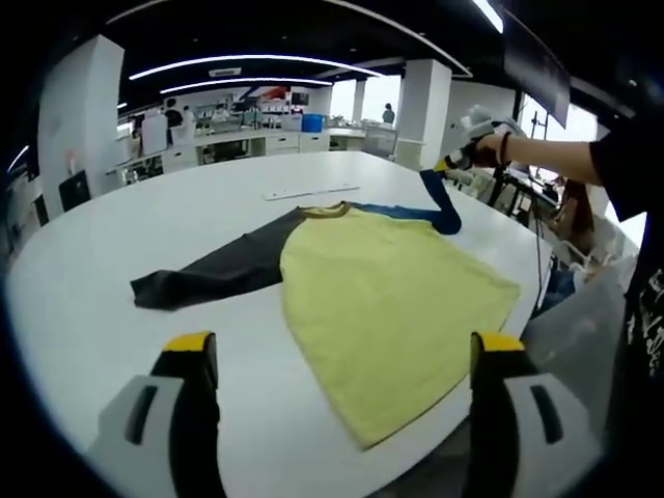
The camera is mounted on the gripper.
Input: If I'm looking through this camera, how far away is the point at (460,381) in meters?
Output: Roughly 0.178 meters.
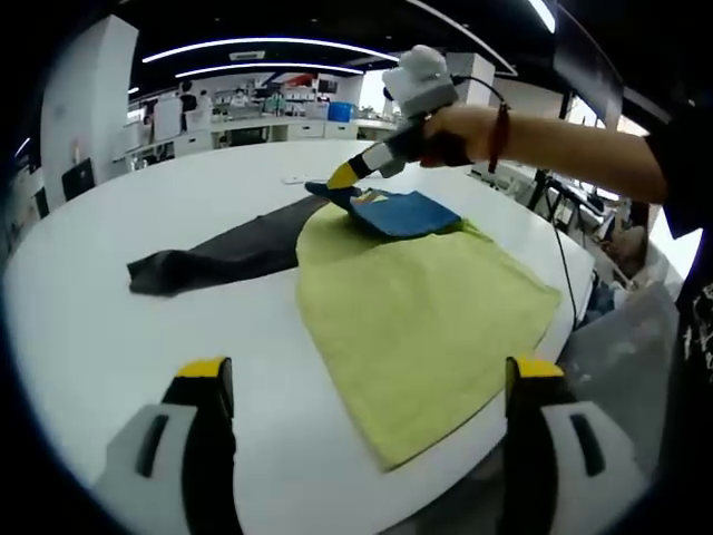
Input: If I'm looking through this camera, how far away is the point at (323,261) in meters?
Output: Roughly 0.290 meters.
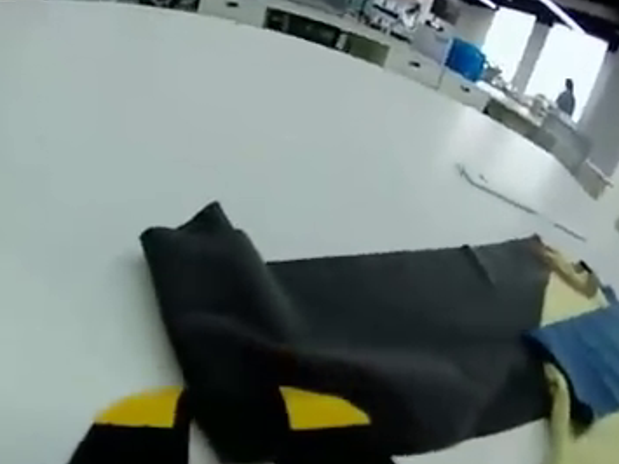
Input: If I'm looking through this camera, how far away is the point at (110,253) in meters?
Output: Roughly 0.158 meters.
